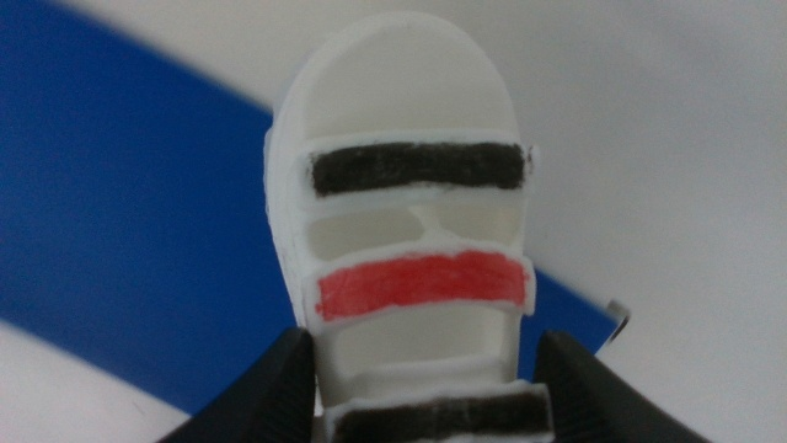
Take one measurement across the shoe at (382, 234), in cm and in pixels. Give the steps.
Real size: about 7.7 cm
Endpoints: (274, 243), (524, 223)
Size in the image = sqrt((524 - 274)^2 + (243 - 223)^2) = 251 px
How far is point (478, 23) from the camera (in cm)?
15.9
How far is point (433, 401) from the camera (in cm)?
9.3
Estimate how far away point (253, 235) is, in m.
0.171
